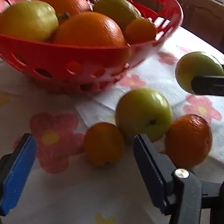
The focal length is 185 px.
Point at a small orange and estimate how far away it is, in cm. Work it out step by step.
Position in the image: (103, 144)
Endpoints: (82, 148), (123, 139)
Apparent span = sqrt((123 - 82)**2 + (148 - 139)**2) = 42 px
Real span ~ 3.2 cm
Depth = focal length * real span / apparent span = 185 * 3.2 / 42 = 14.1 cm
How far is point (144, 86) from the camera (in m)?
0.222
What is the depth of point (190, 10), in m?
1.172
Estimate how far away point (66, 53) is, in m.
0.112
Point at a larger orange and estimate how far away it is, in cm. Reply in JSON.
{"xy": [188, 141], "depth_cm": 12.2}
